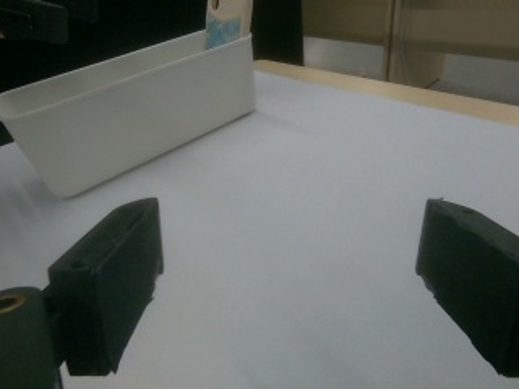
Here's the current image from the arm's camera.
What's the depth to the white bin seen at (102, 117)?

33.5 centimeters

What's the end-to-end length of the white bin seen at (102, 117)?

25.3 centimeters

